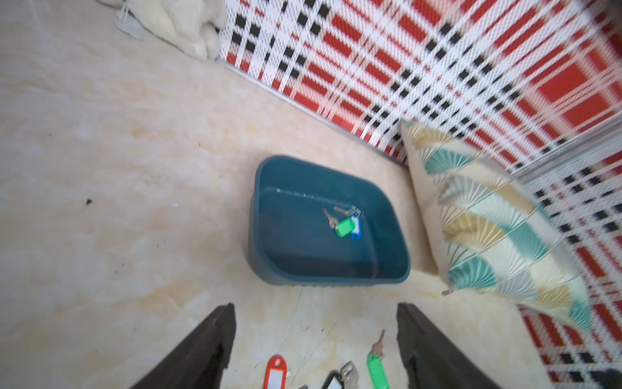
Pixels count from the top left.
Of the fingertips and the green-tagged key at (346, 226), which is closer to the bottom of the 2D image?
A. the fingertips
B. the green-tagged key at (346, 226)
A
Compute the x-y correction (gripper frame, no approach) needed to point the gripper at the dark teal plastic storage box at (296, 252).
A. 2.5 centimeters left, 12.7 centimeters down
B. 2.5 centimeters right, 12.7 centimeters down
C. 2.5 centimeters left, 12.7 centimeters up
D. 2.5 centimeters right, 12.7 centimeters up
A
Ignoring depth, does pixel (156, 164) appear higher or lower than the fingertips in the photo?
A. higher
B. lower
A
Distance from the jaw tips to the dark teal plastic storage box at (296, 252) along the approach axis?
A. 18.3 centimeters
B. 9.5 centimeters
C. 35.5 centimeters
A
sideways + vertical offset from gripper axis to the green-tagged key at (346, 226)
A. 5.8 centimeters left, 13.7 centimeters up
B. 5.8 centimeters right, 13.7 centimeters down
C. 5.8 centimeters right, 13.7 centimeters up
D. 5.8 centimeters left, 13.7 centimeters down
B
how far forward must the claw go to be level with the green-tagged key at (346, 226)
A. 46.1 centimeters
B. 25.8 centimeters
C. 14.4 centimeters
B
